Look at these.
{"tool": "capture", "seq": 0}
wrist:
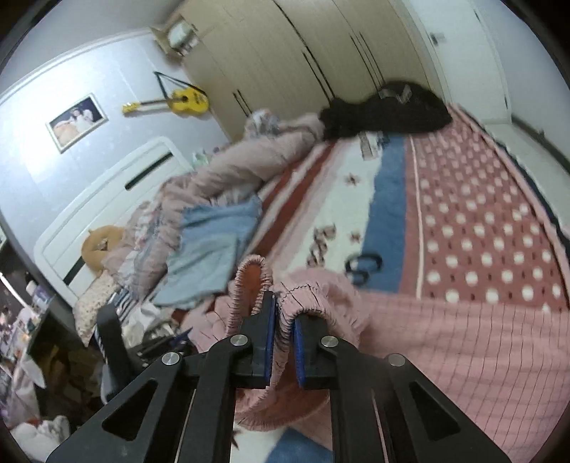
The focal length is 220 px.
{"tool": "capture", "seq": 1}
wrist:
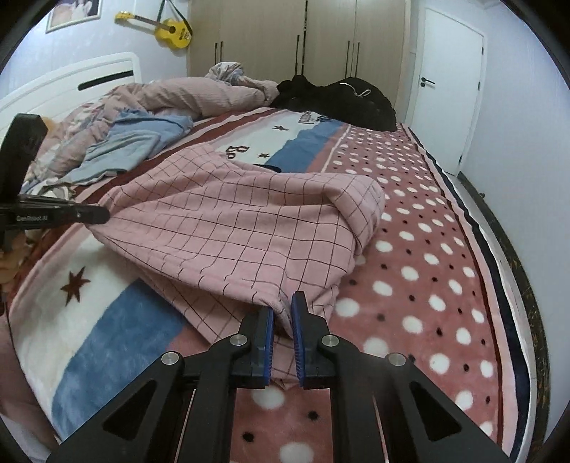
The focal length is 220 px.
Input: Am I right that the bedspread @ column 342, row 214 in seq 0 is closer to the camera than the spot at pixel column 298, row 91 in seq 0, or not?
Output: Yes
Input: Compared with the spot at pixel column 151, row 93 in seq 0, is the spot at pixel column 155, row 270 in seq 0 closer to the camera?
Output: Yes
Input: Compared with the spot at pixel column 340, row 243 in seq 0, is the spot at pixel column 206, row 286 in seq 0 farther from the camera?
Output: Yes
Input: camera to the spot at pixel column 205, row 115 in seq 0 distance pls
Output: About 2010 mm
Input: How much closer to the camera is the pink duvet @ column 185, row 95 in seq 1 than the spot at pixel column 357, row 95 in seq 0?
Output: 749 mm
